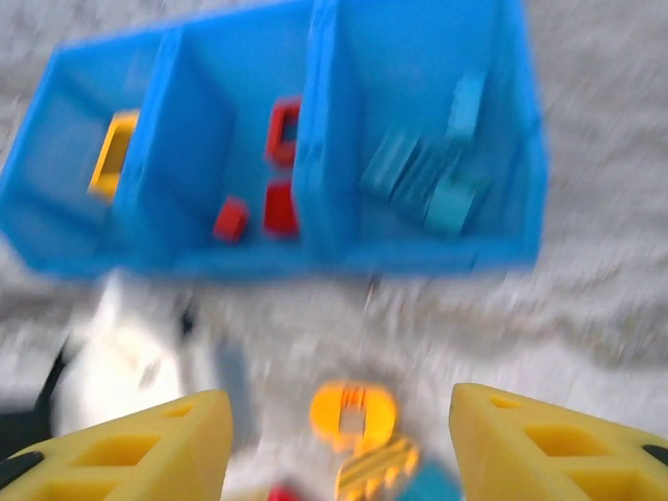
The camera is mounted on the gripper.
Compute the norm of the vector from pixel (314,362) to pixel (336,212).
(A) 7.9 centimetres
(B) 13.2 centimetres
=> B
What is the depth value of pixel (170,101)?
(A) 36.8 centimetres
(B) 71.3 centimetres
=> A
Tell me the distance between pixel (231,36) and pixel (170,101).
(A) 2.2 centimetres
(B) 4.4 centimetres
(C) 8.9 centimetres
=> C
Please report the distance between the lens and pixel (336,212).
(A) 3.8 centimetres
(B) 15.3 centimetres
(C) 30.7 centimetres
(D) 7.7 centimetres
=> C
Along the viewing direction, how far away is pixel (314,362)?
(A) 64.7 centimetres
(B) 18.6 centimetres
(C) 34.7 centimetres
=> C
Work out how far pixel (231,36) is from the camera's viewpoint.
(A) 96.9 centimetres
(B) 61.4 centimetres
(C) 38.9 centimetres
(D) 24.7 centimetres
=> C
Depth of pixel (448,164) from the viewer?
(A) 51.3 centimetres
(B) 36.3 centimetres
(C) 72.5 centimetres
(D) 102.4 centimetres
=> B
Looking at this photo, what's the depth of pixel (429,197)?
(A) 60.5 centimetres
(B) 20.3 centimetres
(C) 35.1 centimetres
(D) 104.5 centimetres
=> C
